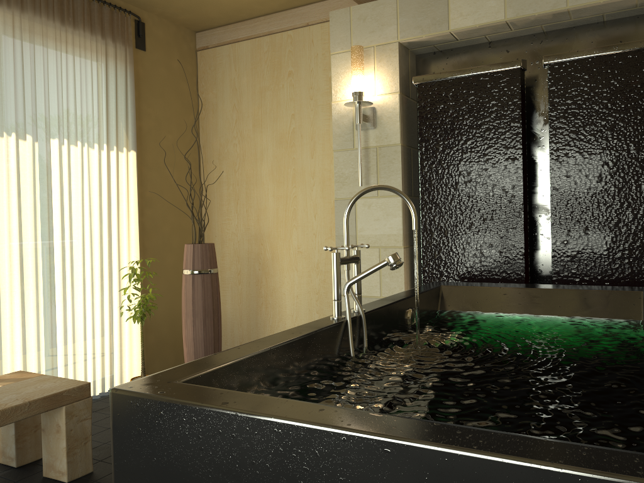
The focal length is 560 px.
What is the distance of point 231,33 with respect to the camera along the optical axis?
4.34 m

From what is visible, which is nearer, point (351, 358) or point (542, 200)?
point (351, 358)

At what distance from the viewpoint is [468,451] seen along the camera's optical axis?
2.57 feet

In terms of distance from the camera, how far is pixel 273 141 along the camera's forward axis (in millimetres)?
4183

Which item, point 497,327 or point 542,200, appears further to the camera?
point 542,200

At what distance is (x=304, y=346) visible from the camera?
1.64 m

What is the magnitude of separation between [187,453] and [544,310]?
6.39ft

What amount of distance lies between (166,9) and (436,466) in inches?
157

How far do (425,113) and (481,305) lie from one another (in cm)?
123

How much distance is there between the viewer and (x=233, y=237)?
4393mm

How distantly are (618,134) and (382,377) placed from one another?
201cm

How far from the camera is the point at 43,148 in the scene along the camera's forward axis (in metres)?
3.30

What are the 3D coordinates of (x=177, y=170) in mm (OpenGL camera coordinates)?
(-1119, 485, -4304)

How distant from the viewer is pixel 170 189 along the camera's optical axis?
4235 millimetres

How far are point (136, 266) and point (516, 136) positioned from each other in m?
2.62

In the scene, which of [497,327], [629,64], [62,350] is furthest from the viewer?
[62,350]

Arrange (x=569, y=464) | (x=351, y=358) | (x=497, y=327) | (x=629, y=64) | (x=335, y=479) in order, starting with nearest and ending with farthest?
(x=569, y=464) < (x=335, y=479) < (x=351, y=358) < (x=497, y=327) < (x=629, y=64)

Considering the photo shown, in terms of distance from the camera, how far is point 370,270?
1878 millimetres

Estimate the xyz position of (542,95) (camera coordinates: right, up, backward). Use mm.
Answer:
(1279, 799, -3236)

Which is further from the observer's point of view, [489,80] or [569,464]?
[489,80]

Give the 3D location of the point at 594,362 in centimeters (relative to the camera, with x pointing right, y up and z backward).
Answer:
(82, -39, -168)

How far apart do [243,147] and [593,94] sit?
248 cm

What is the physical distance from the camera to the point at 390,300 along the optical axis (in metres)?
2.32
